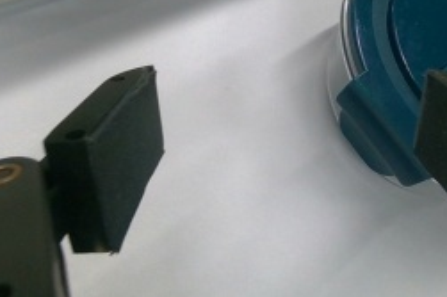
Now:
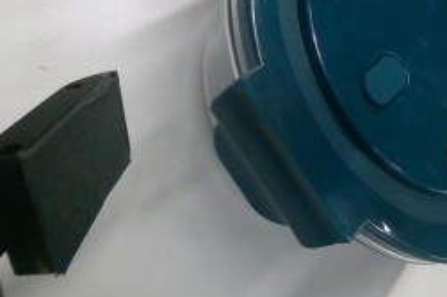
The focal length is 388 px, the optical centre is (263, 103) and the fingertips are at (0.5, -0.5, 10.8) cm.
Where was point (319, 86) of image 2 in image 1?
[406, 80]
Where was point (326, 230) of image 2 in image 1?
[418, 171]
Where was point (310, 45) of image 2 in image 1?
[398, 56]
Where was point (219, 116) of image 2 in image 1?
[342, 104]
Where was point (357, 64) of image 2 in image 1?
[433, 65]
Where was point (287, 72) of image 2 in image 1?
[383, 73]
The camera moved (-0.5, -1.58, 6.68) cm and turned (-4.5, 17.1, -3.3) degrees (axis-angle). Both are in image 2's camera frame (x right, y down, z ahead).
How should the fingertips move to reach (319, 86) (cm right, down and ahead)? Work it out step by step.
In image 1: (406, 80)
Lens distortion: small
Without the rotation = (406, 80) rotated by (4.5, -17.1, 3.3) degrees = (287, 56)
Parallax in x = 287 - 319 = -32 px
Pixels from centre = 287 - 263 = 24 px
Depth = (focal length * move right - pixels from centre * move ahead) / parallax = (388 * (-0.5) - 24 * 6.68) / (-32) = (-194 - 160.32) / (-32) = -354.32 / (-32) = 11.1 cm
Right of the camera = (x - centre x) * depth / focal length = (319 - 263) * 11.1 / 388 = 1.6 cm
Down from the camera = (y - centre y) * depth / focal length = (86 - 103) * 11.1 / 388 = -0.5 cm
Offset = (right, down, depth) - fingertips = (1.6, -0.5, 11.1) - (0.5, -0.5, 10.8) = (1.1, 0.0, 0.3) cm
Is that point where the fingertips would close? yes
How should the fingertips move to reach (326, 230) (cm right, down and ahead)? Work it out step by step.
In image 1: (418, 171)
Lens distortion: small
Without the rotation = (418, 171) rotated by (4.5, -17.1, 3.3) degrees = (291, 141)
Parallax in y = 141 - 230 = -89 px
Pixels from centre = 141 - 103 = 38 px
Depth = (focal length * move down - pixels from centre * move ahead) / parallax = (388 * (-1.58) - 38 * 6.68) / (-89) = (-613.04 - 253.84) / (-89) = -866.88 / (-89) = 9.7 cm
Right of the camera = (x - centre x) * depth / focal length = (326 - 263) * 9.7 / 388 = 1.6 cm
Down from the camera = (y - centre y) * depth / focal length = (230 - 103) * 9.7 / 388 = 3.2 cm
Offset = (right, down, depth) - fingertips = (1.6, 3.2, 9.7) - (0.5, -0.5, 10.8) = (1.1, 3.7, -1.1) cm
Is that point where the fingertips would close? no
